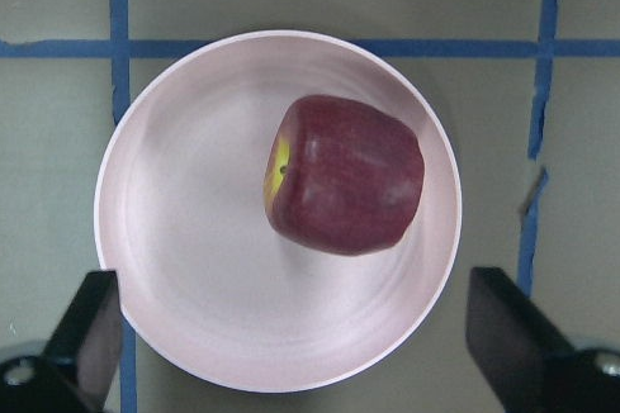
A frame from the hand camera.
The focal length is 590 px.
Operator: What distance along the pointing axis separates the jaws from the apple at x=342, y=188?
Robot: 4.0in
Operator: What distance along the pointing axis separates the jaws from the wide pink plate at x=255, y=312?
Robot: 6.7in
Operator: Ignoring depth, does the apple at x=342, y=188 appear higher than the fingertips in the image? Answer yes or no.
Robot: Yes
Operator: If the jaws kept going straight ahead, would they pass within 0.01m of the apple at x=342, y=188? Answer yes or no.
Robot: No
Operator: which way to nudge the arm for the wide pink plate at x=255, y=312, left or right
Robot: Left
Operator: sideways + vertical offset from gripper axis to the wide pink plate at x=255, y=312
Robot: 0.5in left, 3.9in down
